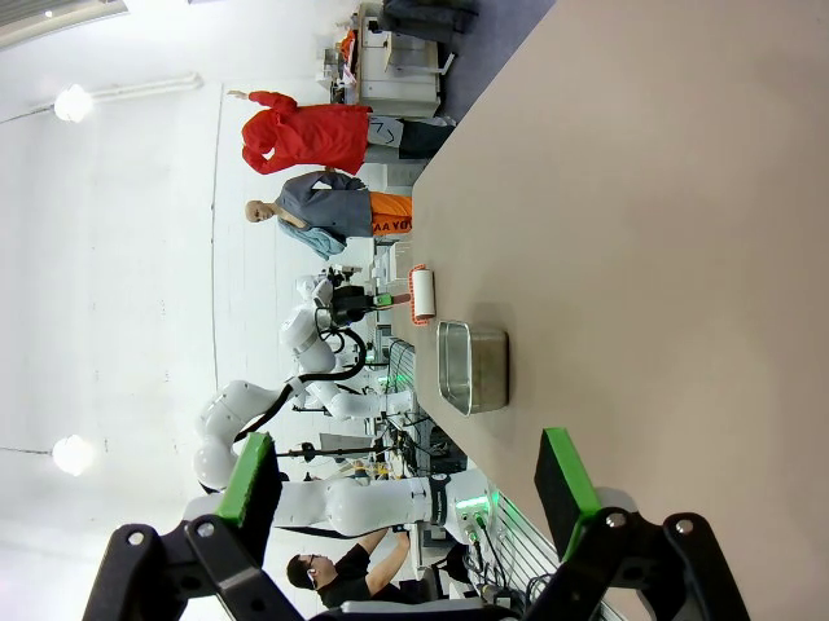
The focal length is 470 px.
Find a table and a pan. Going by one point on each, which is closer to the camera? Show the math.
Table: pixel (648, 193), depth ≈ 32.0 cm
Pan: pixel (474, 368), depth ≈ 58.5 cm
Comparison: 32.0 < 58.5
Closer to the camera: table
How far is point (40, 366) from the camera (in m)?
3.63
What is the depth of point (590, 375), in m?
0.41
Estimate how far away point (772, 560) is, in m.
0.19
